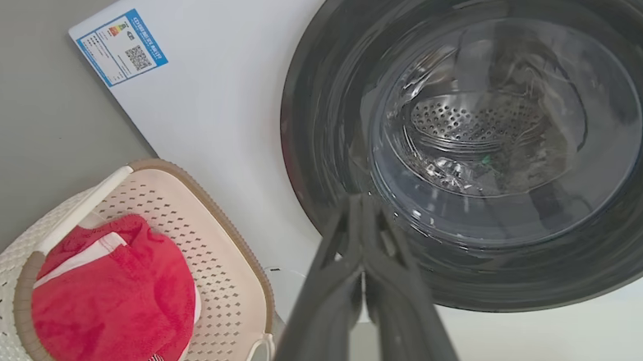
distance from camera to the point at (x=479, y=147)? Answer: 47.8 cm
The point at (x=468, y=157) is how far from the camera? Answer: 49.0 cm
Which one is farther, camera-wise: the point at (x=99, y=209) or the point at (x=626, y=185)? Answer: The point at (x=99, y=209)
Tell me the distance from the camera to the point at (x=348, y=87). Answer: 42.8 cm
Estimate the camera's range to the point at (x=355, y=105). Answer: 44.5 cm
Report the depth value at the point at (x=584, y=290). Answer: 46.7 cm
How far are the point at (x=626, y=185) and the point at (x=468, y=157) from each other? Answer: 17.7 cm
